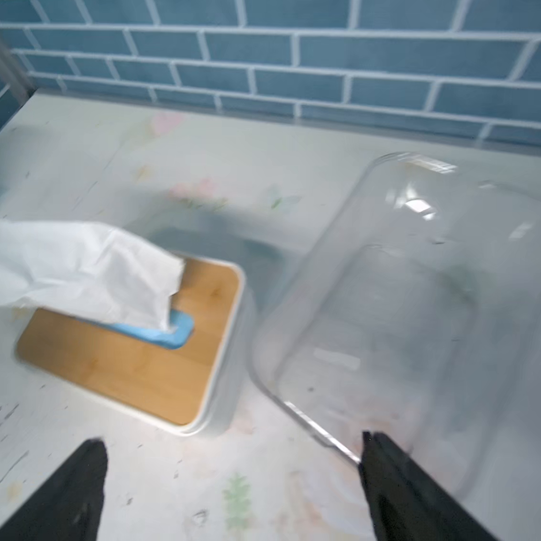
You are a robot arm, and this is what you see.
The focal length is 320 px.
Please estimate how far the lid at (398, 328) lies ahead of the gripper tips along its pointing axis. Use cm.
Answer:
About 16.6 centimeters, forward only.
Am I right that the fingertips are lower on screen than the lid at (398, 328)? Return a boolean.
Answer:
True.
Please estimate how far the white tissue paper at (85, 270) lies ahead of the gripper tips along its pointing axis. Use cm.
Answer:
About 12.6 centimeters, forward only.
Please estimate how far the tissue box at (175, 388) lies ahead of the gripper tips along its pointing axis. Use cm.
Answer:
About 10.1 centimeters, forward only.
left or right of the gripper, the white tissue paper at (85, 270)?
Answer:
Confirmed: left.
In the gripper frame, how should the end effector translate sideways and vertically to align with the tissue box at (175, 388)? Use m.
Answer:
You'd move 0.036 meters to the left and 0.084 meters down.
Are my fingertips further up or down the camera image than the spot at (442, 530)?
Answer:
The fingertips are further up in the camera image.
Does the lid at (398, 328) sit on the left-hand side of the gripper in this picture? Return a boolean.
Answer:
false
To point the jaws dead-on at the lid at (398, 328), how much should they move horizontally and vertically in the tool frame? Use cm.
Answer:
To line the gripper up with the lid at (398, 328) in its own frame, it should move 14.8 centimeters to the right and 8.4 centimeters down.
